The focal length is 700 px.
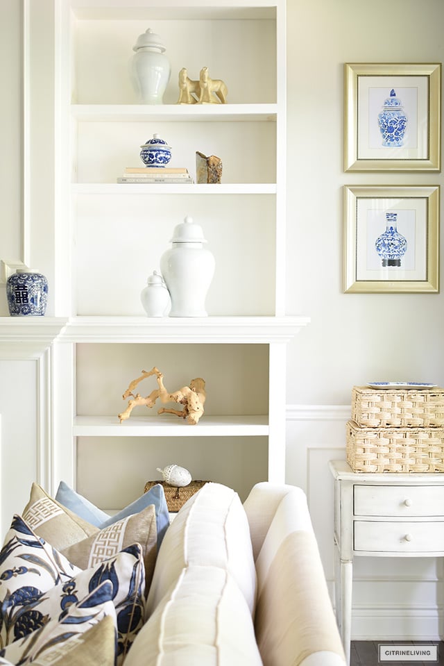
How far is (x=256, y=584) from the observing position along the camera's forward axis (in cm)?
132

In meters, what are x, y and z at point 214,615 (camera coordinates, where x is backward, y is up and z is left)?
(-0.86, -0.35, 0.01)

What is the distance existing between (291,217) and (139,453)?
118 centimetres

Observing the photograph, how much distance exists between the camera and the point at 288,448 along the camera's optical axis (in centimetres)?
295

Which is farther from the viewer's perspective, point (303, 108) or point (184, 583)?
point (303, 108)

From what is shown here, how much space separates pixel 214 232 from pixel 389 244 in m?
0.74

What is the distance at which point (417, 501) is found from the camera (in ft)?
8.40

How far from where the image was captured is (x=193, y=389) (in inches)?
109

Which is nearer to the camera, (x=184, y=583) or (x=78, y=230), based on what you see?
(x=184, y=583)

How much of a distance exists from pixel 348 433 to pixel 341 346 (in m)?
0.39

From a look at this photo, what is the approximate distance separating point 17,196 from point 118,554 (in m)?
1.85

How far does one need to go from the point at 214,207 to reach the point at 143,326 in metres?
0.69

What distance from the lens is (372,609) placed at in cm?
293

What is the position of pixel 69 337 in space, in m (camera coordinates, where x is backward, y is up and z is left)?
(-2.55, -0.02, 0.56)

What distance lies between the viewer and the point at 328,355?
2951 millimetres

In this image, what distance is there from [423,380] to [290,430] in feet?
1.99

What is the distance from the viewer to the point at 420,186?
2908mm

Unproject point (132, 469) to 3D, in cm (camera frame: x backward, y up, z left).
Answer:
(-294, -58, 38)

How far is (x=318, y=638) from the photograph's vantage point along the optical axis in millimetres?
846

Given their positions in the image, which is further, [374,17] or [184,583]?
[374,17]

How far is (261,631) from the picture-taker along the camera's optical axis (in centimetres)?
114
